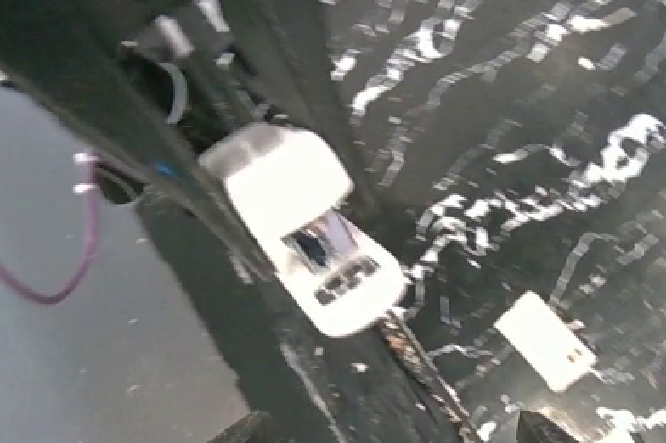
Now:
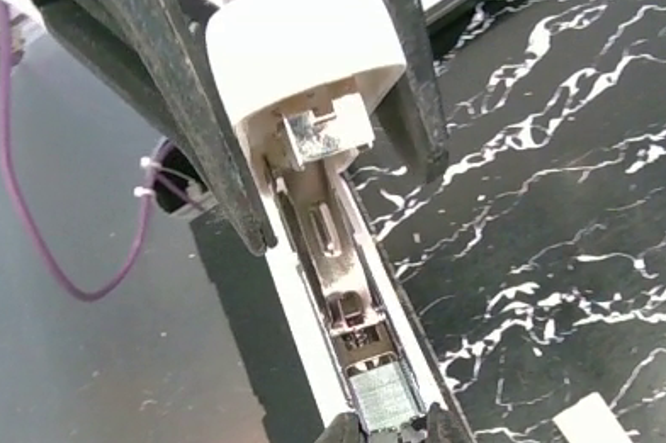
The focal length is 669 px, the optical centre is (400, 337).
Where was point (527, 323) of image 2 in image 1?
[460, 237]
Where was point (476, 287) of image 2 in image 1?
[403, 211]
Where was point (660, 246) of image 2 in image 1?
[573, 130]
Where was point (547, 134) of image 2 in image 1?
[448, 39]
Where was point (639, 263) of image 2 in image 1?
[558, 152]
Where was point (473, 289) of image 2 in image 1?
[400, 213]
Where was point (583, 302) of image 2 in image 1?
[510, 205]
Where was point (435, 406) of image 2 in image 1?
moved
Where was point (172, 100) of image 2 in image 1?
moved
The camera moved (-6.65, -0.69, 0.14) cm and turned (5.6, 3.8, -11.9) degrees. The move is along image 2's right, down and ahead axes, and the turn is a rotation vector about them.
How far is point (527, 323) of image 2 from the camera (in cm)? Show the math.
Match in image 1: (460, 237)
Lens distortion: small
Without the rotation = (460, 237) rotated by (-5.6, -3.8, 11.9) degrees = (428, 313)
Shift in x = 428 - 527 = -99 px
Pixels from centre = 428 - 400 = 28 px
Depth = (focal length * move right - pixels from centre * move ahead) / shift = (669 * (-6.65) - 28 * 0.14) / (-99) = (-4448.85 - 3.92) / (-99) = -4452.77 / (-99) = 45.0 cm
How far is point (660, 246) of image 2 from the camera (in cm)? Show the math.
Match in image 1: (573, 130)
Lens distortion: small
Without the rotation = (573, 130) rotated by (-5.6, -3.8, 11.9) degrees = (554, 236)
Shift in x = 554 - 660 = -106 px
Pixels from centre = 554 - 400 = 154 px
Depth = (focal length * move right - pixels from centre * move ahead) / shift = (669 * (-6.65) - 154 * 0.14) / (-106) = (-4448.85 - 21.56) / (-106) = -4470.41 / (-106) = 42.2 cm
